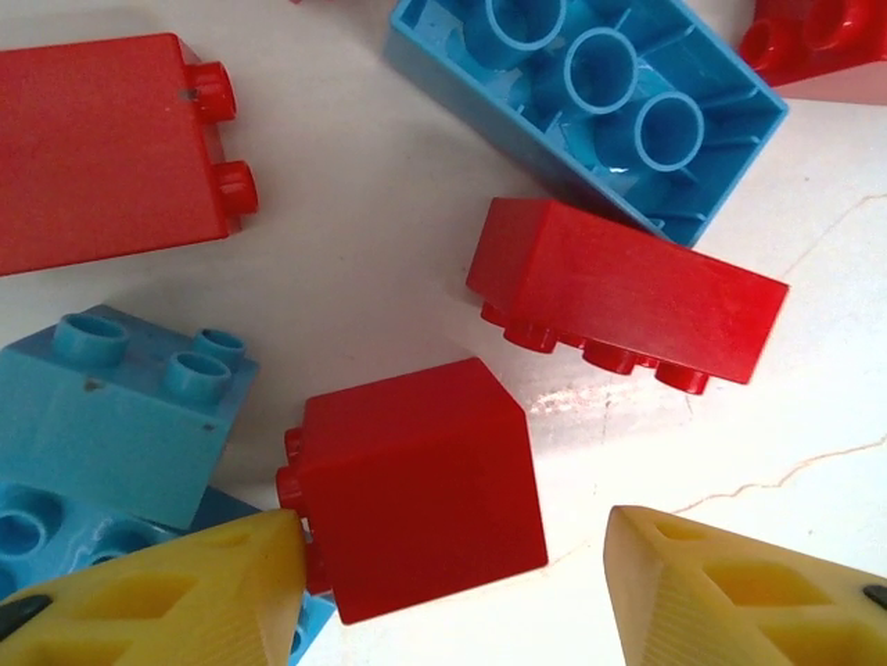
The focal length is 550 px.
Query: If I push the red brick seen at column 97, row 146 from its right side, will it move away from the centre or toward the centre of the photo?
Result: away from the centre
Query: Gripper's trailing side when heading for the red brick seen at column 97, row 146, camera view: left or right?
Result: right
